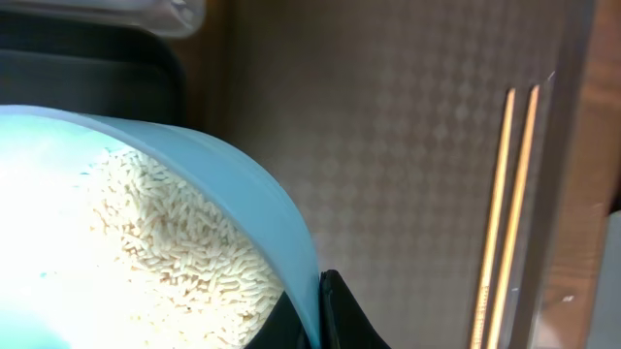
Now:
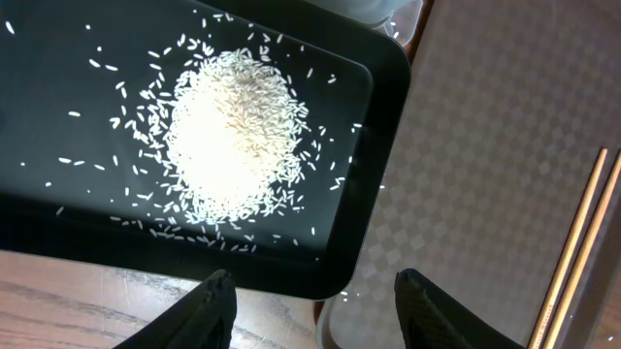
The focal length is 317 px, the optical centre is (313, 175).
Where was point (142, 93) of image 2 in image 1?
out of view
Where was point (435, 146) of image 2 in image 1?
[284, 142]
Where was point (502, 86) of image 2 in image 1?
[357, 45]
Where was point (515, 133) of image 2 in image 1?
[391, 99]
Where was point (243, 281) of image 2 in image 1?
out of view
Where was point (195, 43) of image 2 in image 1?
out of view
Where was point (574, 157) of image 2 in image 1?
[476, 109]
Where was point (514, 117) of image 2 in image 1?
[384, 80]
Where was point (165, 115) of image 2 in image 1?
out of view
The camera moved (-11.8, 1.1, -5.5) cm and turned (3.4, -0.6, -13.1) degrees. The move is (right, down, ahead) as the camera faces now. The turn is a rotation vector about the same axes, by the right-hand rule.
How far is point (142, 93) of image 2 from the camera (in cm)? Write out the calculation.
Same point in image 1: out of view, so can't triangulate
Depth ≈ 21.2 cm
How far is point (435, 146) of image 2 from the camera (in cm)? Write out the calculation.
Same point in image 1: (284, 142)
Lens distortion: small
Corrected for the turn = (284, 142) rotated by (-3.4, 0.6, 13.1) degrees = (294, 155)
Shift in x = 294 - 435 = -141 px
Pixels from centre = 294 - 313 = -19 px
Depth = (focal length * move right - pixels from centre * move ahead) / shift = (317 * (-11.8) - (-19) * (-5.5)) / (-141) = (-3740.6 - 104.5) / (-141) = -3845.1 / (-141) = 27.3 cm
